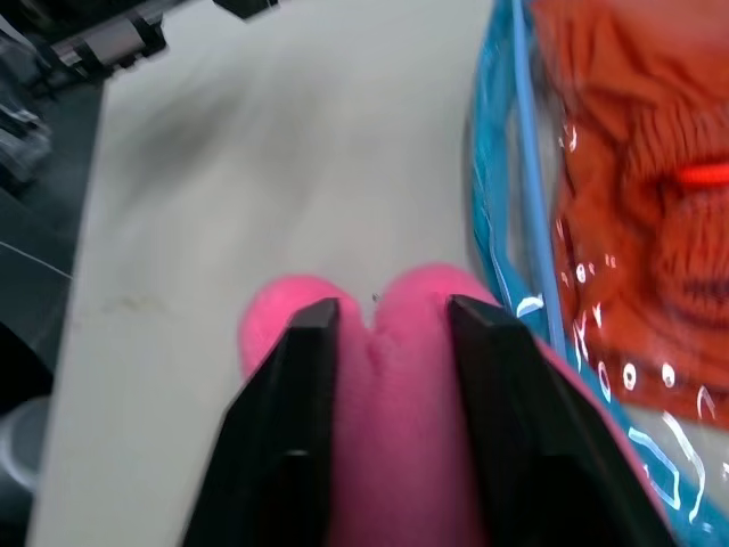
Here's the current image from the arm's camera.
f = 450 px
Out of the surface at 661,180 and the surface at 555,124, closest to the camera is the surface at 661,180.
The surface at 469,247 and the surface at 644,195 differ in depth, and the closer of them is the surface at 644,195.
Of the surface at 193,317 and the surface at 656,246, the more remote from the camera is the surface at 193,317.
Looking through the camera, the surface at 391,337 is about 4 inches away.
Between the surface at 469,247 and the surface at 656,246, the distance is 2 inches.
